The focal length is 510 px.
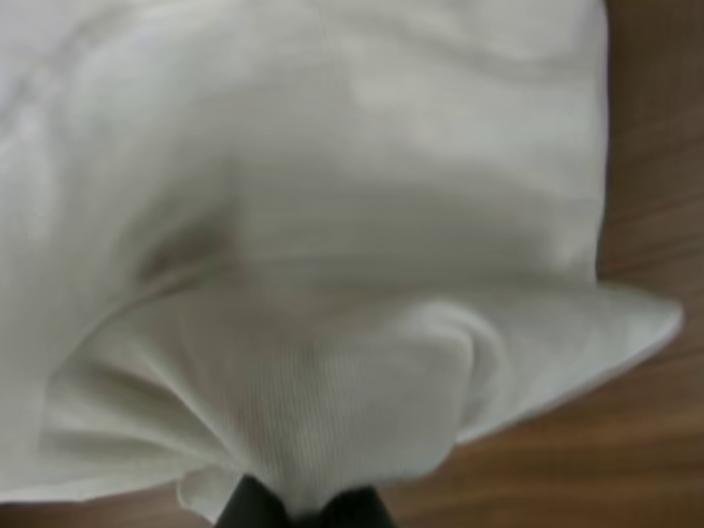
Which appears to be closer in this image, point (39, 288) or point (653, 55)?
point (653, 55)

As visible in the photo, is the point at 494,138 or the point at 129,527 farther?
the point at 129,527

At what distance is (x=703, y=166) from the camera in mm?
179

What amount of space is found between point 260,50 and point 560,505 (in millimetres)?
226

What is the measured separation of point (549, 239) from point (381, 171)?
6.3cm

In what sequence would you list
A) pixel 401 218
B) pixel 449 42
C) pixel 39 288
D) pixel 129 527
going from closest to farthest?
pixel 449 42
pixel 401 218
pixel 39 288
pixel 129 527

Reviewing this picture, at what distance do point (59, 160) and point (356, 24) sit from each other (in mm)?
134

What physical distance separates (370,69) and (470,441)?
0.16 metres

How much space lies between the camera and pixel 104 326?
0.21 metres

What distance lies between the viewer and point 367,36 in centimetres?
16.5

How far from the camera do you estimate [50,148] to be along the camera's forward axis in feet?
0.66

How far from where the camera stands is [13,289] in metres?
0.22

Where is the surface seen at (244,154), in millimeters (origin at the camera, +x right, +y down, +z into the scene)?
(-41, -41, 188)

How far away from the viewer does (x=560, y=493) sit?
0.23 m

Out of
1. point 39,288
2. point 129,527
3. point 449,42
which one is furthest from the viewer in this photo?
point 129,527

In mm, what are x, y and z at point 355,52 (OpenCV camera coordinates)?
(1, -70, 167)

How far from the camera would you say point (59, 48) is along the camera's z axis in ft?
0.61

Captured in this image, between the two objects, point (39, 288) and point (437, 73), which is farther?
point (39, 288)

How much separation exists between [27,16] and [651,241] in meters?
0.25

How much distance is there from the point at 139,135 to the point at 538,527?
24.2 cm

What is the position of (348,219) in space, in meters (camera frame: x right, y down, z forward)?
(-0.002, -0.016, 0.187)

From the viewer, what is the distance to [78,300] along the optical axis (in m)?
0.21

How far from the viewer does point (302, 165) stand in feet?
0.61
